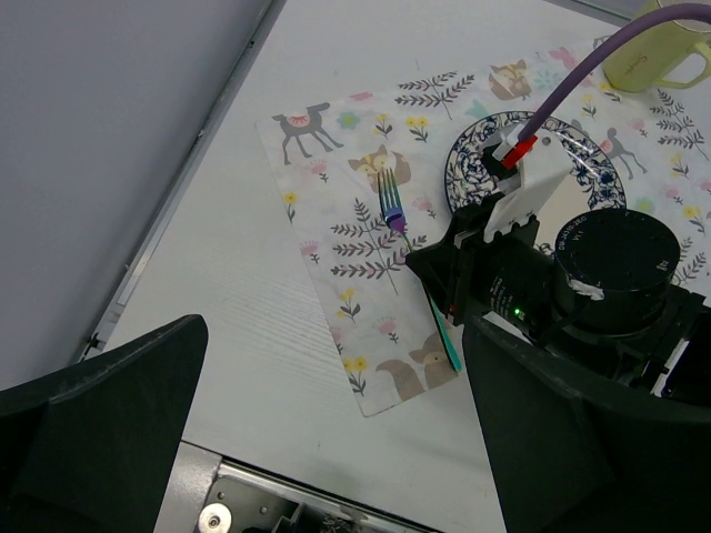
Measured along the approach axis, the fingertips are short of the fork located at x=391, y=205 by 11.2 in.
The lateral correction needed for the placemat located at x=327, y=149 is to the left.
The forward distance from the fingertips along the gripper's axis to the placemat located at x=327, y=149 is 13.6 in.
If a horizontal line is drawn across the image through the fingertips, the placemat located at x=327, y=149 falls above it.
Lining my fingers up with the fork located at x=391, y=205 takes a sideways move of 2.0 in right.
